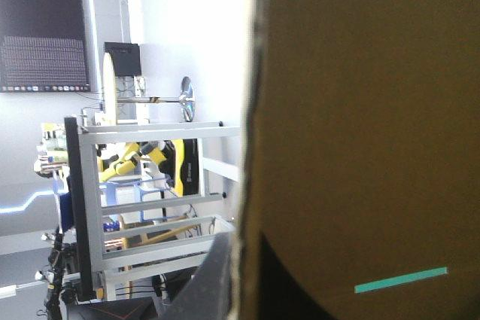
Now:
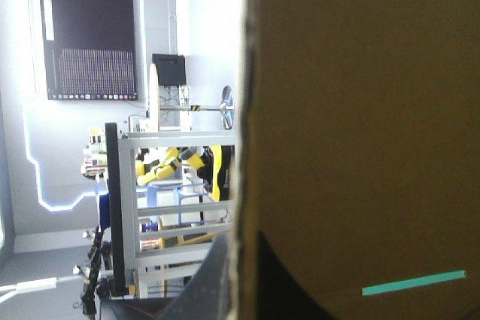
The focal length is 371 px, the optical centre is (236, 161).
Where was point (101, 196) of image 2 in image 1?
[61, 196]
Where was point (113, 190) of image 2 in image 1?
[75, 188]
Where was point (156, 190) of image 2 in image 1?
[115, 186]
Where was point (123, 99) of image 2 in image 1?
[74, 91]
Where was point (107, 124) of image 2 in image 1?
[66, 119]
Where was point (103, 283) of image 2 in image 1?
[68, 288]
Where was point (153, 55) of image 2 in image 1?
[106, 43]
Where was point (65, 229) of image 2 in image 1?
[17, 230]
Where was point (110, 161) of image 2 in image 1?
[71, 158]
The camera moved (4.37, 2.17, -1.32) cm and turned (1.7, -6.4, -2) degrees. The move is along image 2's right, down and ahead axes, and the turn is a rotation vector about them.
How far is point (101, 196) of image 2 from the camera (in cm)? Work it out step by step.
Same point in image 1: (61, 196)
Lens distortion: small
Without the rotation = (61, 196) rotated by (-1.7, 6.4, 2) degrees = (108, 200)
Disparity in x = 108 - 101 = 7 px, too small to triangulate
Depth ≈ 205.4 cm
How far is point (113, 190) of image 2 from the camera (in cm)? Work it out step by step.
Same point in image 1: (75, 188)
Lens distortion: small
Without the rotation = (75, 188) rotated by (-1.7, 6.4, 2) degrees = (121, 193)
Disparity in x = 121 - 113 = 8 px, too small to triangulate
Depth ≈ 166.5 cm
